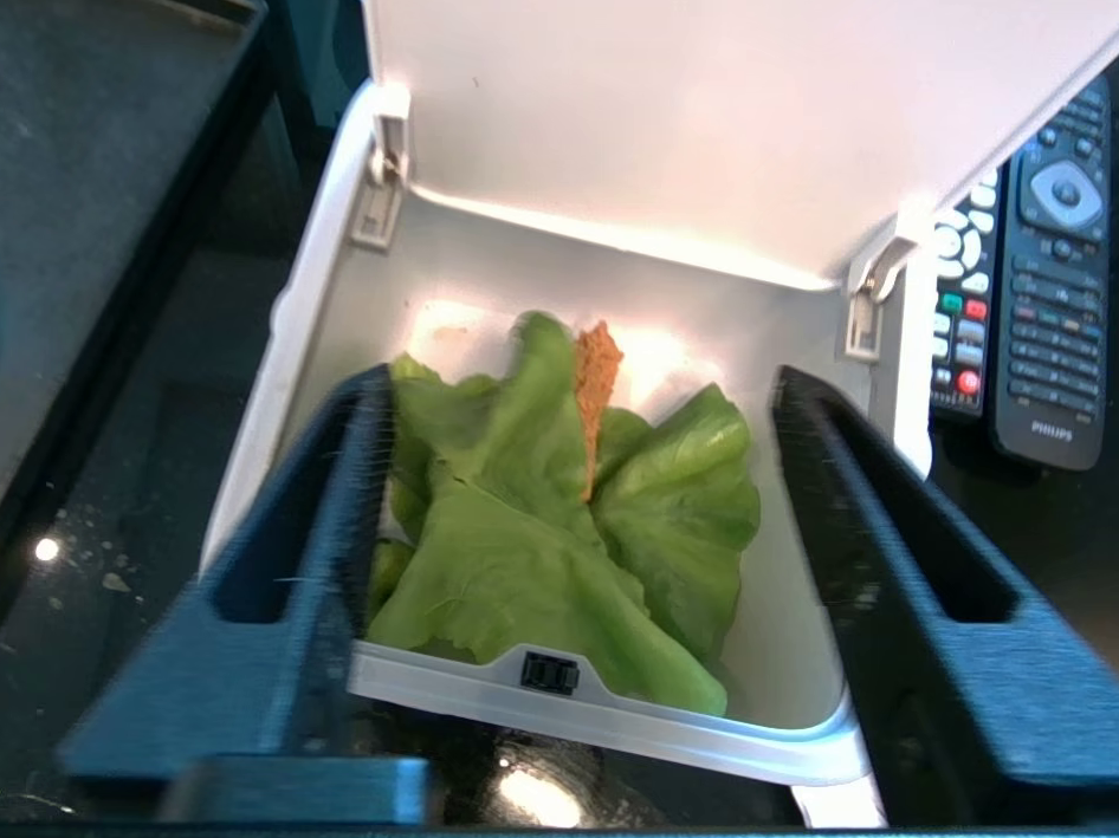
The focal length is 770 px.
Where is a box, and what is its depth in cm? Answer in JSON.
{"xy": [658, 162], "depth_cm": 19.3}
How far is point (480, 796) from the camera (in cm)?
26.0
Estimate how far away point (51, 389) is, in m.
0.277
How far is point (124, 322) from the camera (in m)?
0.294
